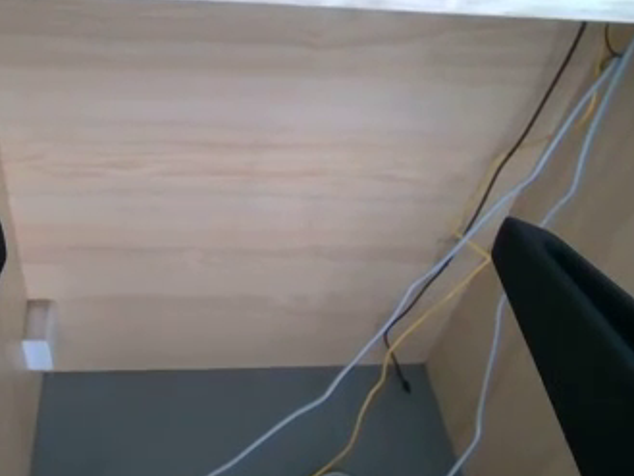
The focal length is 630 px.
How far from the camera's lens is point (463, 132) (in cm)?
87.0

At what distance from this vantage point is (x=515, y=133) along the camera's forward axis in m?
0.892

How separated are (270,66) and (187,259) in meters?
0.323

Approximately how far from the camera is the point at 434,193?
94.0 centimetres

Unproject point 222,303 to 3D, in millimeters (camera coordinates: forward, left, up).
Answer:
(1013, 154, -108)

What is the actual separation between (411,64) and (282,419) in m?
0.620

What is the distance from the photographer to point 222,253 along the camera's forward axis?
0.933m

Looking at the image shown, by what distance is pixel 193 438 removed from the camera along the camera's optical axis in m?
1.026

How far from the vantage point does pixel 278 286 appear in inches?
39.78

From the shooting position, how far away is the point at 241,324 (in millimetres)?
1061

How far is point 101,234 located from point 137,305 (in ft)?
0.540

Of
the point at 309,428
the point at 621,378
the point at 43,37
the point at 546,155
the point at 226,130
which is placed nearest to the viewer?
the point at 621,378

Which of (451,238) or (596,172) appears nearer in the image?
(596,172)

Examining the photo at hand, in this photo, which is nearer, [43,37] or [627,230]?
[43,37]

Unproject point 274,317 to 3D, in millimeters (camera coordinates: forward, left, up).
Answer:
(1061, 74, -134)

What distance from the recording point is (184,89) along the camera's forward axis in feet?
2.387

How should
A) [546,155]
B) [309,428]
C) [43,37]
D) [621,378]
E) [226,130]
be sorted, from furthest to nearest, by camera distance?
[309,428]
[546,155]
[226,130]
[43,37]
[621,378]

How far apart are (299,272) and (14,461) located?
1.632 feet

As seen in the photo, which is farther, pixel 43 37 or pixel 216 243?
pixel 216 243

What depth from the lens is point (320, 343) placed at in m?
1.144

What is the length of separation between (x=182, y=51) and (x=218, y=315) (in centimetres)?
47.3

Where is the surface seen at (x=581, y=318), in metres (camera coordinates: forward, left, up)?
(0.111, -0.041, -0.013)

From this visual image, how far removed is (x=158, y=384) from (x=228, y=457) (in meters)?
0.171
